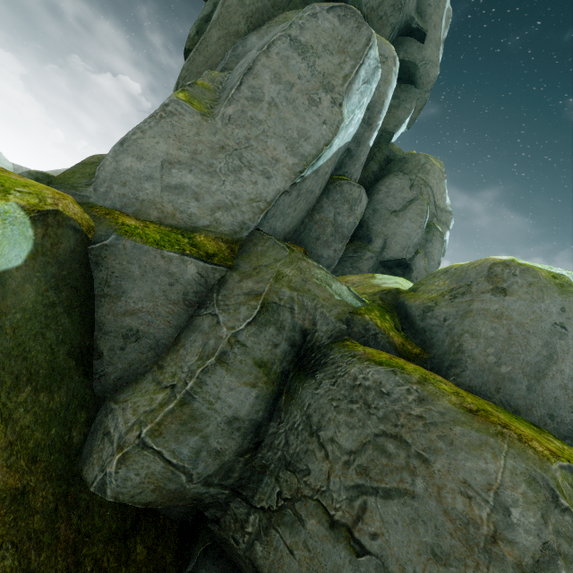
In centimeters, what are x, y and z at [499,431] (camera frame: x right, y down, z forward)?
(238, 163, 320)

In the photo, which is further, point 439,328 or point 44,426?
point 439,328

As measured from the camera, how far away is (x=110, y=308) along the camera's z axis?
484 cm

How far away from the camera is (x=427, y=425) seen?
3488 mm

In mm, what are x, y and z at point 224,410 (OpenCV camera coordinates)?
(-921, 1834, 4238)

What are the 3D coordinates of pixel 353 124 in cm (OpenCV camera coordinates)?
(198, -483, 851)

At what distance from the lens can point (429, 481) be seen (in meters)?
3.22

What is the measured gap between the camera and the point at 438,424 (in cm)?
343

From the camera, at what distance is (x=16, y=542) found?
3.34m

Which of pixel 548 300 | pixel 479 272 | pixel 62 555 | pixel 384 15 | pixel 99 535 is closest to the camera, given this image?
pixel 62 555

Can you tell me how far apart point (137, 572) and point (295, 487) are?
2.80 meters

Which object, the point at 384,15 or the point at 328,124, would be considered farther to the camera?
the point at 384,15

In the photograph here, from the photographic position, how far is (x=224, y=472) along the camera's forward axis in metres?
4.22

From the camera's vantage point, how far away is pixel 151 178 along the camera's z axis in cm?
602

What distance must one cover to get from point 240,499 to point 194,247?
4252 mm

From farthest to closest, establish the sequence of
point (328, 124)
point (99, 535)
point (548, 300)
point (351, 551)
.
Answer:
1. point (328, 124)
2. point (548, 300)
3. point (99, 535)
4. point (351, 551)

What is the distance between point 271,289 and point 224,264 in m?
1.20

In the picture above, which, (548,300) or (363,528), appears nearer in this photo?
(363,528)

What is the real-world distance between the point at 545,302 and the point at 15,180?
8.63m

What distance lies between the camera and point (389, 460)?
3588 mm

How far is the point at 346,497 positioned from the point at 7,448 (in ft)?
13.9

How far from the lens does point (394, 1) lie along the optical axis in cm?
1107

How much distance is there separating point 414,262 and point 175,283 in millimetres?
9035
